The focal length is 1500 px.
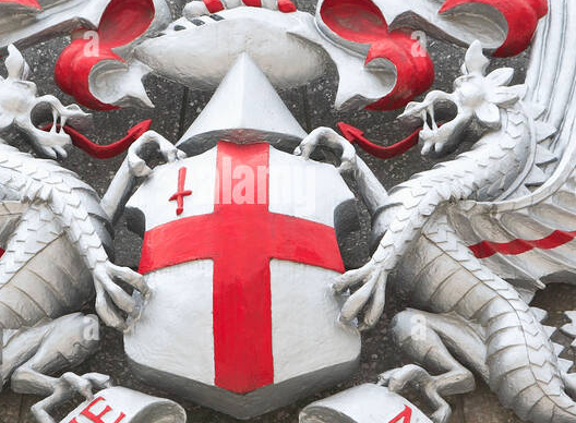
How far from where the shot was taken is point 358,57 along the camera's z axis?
4467 millimetres

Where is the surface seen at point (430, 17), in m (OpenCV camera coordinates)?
(0.43, -0.58, 4.51)

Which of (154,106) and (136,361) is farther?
(154,106)

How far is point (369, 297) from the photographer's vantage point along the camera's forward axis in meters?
3.95

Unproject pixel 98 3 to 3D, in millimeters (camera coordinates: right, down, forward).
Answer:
(-576, -632, 4551)

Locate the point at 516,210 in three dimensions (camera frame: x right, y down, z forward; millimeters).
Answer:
(640, -1, 4207)

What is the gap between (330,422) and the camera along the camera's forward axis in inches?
156

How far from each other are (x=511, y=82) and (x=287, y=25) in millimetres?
728

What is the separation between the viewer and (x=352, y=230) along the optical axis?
169 inches

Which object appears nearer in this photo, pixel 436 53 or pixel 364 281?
pixel 364 281

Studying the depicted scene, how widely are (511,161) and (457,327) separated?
1.66 feet

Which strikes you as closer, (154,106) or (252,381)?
(252,381)

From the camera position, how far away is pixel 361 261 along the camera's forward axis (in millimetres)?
4347

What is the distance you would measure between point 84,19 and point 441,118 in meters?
1.16

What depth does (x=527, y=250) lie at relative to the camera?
4229 millimetres

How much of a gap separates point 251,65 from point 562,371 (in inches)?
49.4

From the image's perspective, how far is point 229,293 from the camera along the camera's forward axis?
391cm

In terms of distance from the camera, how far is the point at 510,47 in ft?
14.8

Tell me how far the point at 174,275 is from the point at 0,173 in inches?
24.9

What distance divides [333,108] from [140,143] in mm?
685

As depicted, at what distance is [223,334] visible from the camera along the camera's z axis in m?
3.89
